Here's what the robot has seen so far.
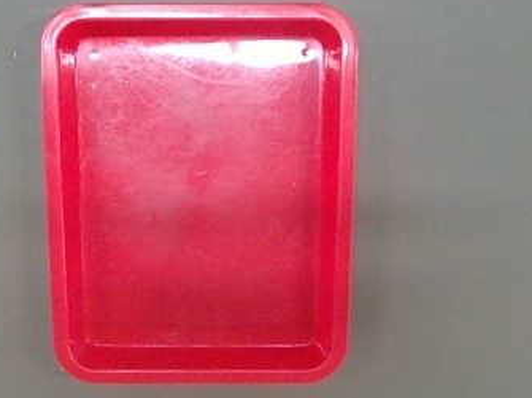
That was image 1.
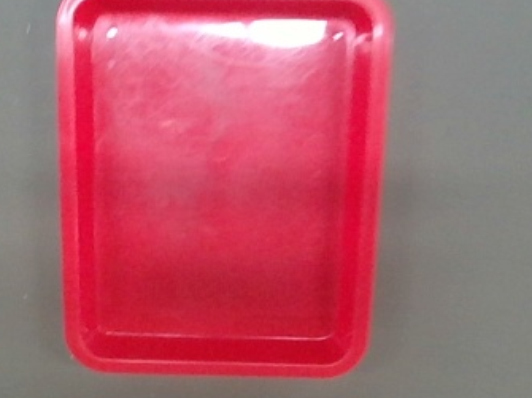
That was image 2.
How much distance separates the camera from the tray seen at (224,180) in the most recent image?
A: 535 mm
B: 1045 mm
A: 535 mm

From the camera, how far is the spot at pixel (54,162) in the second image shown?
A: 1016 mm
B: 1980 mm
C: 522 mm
C: 522 mm

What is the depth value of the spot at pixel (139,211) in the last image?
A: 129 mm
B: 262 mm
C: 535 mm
C: 535 mm

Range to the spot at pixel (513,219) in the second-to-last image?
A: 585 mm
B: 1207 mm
A: 585 mm

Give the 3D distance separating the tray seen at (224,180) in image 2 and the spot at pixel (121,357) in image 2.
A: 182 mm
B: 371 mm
A: 182 mm

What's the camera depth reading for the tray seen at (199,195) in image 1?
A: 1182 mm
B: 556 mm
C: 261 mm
B: 556 mm

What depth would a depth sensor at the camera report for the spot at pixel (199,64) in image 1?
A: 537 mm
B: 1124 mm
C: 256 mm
A: 537 mm

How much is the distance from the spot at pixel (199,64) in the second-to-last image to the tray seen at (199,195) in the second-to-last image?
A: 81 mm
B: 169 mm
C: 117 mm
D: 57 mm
C: 117 mm

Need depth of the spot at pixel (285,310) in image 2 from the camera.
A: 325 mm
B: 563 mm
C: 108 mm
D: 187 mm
B: 563 mm

